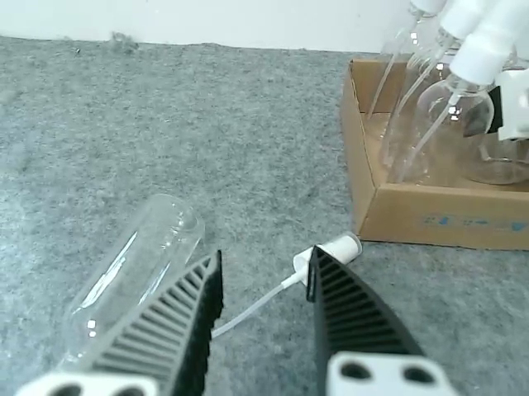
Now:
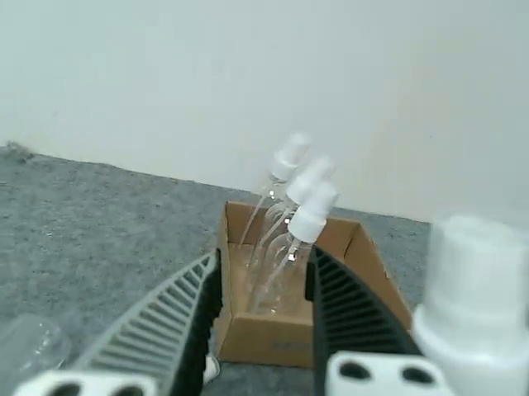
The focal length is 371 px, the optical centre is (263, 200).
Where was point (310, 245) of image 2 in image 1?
[483, 89]
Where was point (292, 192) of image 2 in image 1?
[452, 20]
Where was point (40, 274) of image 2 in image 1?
[166, 159]
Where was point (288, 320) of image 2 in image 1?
[447, 190]
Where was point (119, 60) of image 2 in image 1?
out of view
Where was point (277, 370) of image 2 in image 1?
[428, 249]
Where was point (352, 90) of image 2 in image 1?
out of view
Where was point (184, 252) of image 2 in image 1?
[305, 128]
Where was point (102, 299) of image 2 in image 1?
[228, 181]
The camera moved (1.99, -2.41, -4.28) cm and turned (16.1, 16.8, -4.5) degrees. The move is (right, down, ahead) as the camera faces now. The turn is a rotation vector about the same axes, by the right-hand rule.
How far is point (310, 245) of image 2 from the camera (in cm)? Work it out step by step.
Same point in image 1: (483, 89)
Lens distortion: small
With the camera's turn undone = (483, 89) rotated by (-16.1, -16.8, 4.5) degrees = (352, 214)
Disparity in x = 352 - 310 = 42 px
Pixels from centre = 352 - 263 = 89 px
Depth = (focal length * move right - pixels from centre * move ahead) / disparity = (371 * 1.99 - 89 * (-4.28)) / 42 = (738.29 - (-380.92)) / 42 = 1119.21 / 42 = 26.6 cm
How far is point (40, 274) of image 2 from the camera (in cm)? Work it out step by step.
Same point in image 1: (166, 159)
Lens distortion: small
With the camera's turn undone = (166, 159) rotated by (-16.1, -16.8, 4.5) degrees = (34, 253)
Disparity in y = 253 - 274 = -21 px
Pixels from centre = 253 - 200 = 53 px
Depth = (focal length * move down - pixels from centre * move ahead) / disparity = (371 * (-2.41) - 53 * (-4.28)) / (-21) = (-894.11 - (-226.84)) / (-21) = -667.27 / (-21) = 31.8 cm
